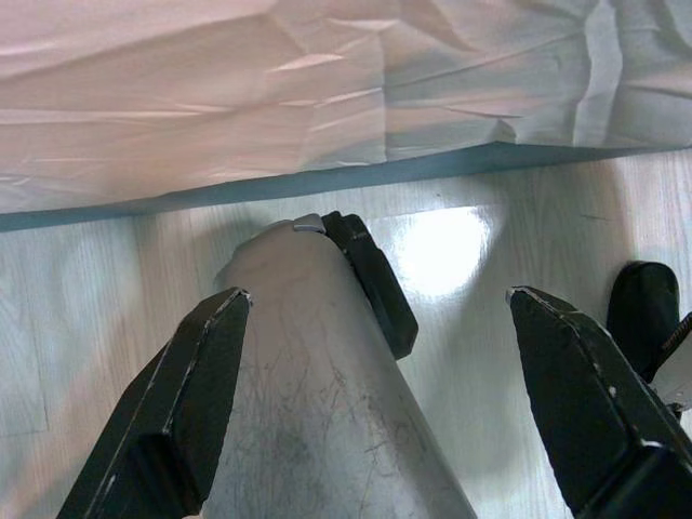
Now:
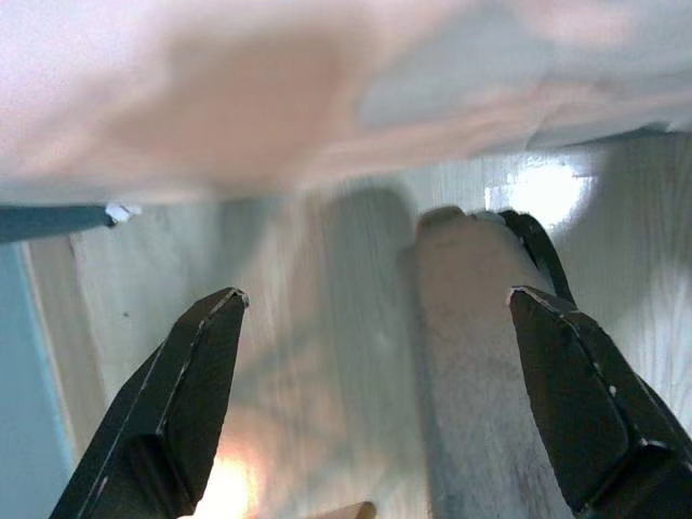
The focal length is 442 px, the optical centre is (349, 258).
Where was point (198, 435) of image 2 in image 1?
on the gripper
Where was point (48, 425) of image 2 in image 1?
out of view
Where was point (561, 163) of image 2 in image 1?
[437, 194]
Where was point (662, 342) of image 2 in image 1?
hidden
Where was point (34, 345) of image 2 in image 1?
out of view
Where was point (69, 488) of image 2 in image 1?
on the gripper
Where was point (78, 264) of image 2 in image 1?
out of view
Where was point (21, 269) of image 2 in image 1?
out of view
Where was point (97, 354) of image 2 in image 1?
out of view
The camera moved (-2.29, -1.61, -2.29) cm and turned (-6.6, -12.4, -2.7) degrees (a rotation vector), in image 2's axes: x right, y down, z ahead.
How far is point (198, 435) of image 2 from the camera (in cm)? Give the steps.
In image 1: it moves with the camera, so can't triangulate
Estimated depth ≈ 7.9 cm
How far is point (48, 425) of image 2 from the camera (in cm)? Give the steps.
In image 1: out of view, so can't triangulate
Estimated depth ≈ 56.7 cm
